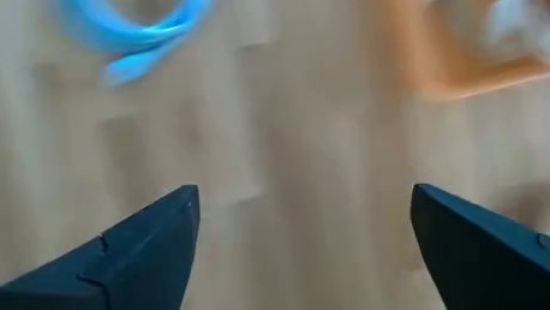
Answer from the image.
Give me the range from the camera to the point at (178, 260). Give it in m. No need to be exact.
Roughly 0.09 meters.
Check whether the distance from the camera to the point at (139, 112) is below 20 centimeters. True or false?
False
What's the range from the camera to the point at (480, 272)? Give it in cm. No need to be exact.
About 8 centimeters from the camera.
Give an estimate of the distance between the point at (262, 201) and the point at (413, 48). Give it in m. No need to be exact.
The distance is about 0.22 meters.
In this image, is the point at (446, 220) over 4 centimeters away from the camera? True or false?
True
